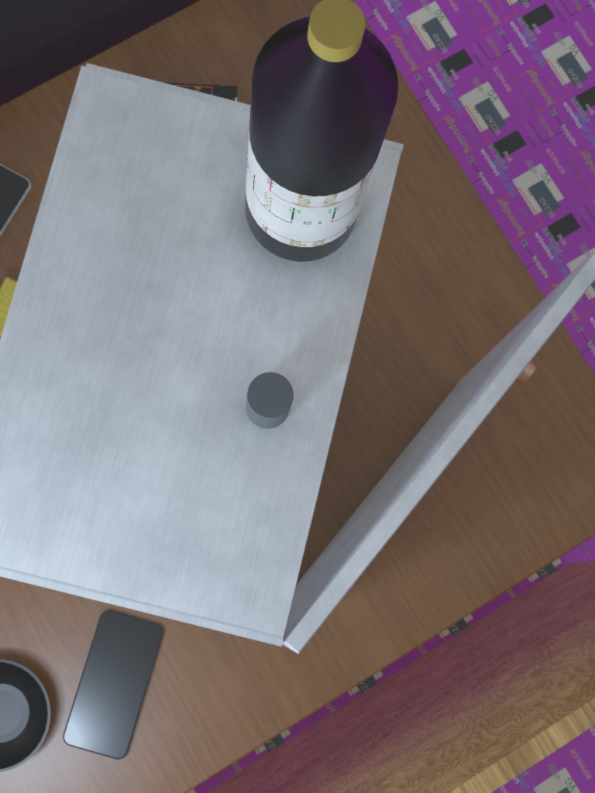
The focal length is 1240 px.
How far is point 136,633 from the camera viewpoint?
57.84 inches

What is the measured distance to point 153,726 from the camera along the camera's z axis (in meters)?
1.460

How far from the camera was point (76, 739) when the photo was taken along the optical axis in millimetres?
1445

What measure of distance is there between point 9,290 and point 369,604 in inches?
22.75

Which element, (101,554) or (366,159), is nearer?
(366,159)

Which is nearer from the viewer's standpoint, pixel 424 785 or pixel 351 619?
pixel 424 785

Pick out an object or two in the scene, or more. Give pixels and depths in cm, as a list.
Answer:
- bottle (316, 130): 72.4 cm
- cylinder (269, 399): 89.1 cm

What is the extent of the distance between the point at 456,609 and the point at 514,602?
636 millimetres

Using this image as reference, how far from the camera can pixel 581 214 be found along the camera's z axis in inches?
90.42

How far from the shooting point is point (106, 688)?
1.456 m

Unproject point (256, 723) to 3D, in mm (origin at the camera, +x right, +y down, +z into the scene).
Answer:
(-49, 386, 1468)

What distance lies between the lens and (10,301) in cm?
150.7

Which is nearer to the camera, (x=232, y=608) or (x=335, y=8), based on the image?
(x=335, y=8)

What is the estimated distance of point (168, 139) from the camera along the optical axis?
97.7cm

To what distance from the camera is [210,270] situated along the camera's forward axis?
0.961m

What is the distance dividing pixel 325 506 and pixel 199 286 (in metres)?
0.609

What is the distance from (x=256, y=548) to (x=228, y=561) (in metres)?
0.023

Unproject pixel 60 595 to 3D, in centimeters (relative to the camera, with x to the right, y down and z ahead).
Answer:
(-28.1, 23.7, 147.9)
